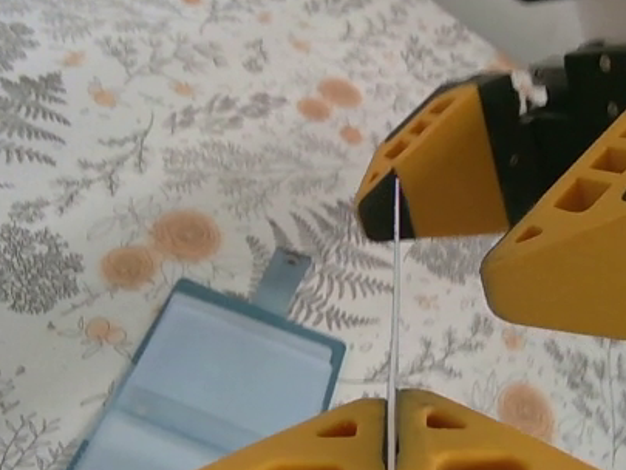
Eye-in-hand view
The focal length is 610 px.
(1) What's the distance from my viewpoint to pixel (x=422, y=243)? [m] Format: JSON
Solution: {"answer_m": 0.440}
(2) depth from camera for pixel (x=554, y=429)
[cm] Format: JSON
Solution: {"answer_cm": 37.1}
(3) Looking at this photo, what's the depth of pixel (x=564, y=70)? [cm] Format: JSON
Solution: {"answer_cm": 20.1}
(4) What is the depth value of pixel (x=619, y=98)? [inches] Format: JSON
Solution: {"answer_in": 6.9}
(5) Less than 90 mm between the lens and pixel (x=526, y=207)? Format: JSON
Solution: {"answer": false}
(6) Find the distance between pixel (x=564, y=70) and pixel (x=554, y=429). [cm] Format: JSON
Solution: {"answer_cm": 25.4}
